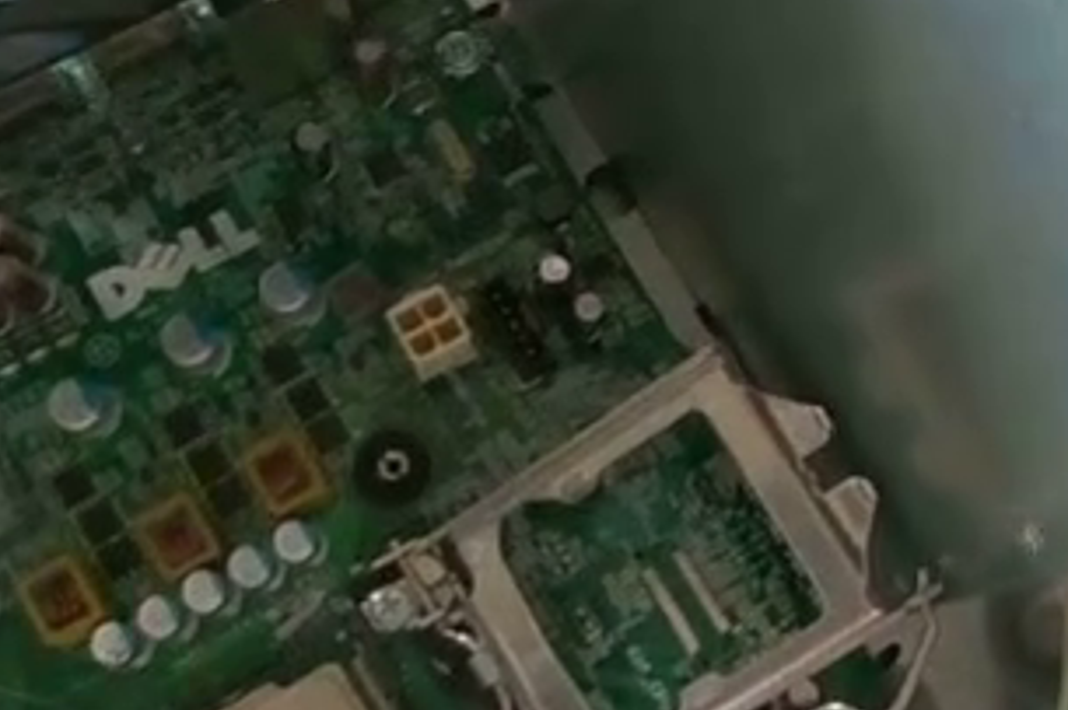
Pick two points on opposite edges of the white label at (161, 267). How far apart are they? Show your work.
Real size: about 2.5 cm
Edge pixels: (95, 301), (238, 228)
Apparent size = sqrt((238 - 95)^2 + (301 - 228)^2) = 161 px
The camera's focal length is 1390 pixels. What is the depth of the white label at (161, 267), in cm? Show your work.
Depth = focal length * real size / apparent size = 1390 * 2.5 / 161 = 21.6 cm
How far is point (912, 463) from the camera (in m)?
0.188
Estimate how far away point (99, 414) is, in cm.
20.9
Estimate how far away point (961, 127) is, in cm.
12.5
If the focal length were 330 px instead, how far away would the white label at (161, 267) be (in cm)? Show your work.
Depth = focal length * real size / apparent size = 330 * 2.5 / 161 = 5.1 cm
